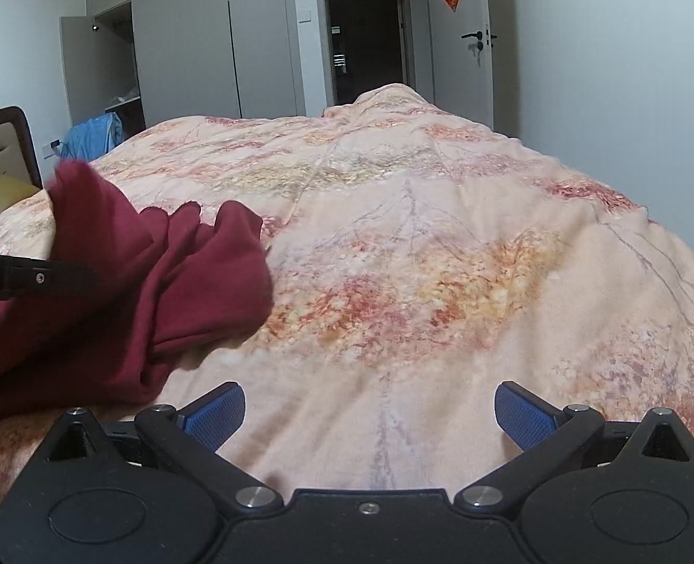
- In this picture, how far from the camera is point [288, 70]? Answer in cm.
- 255.7 cm
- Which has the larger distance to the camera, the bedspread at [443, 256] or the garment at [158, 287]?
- The bedspread
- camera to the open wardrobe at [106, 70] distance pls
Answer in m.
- 2.570 m
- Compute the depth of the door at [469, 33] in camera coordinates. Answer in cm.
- 190.8 cm
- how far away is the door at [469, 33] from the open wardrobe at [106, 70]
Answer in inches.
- 116.6 in
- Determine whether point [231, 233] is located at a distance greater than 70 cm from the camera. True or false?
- False
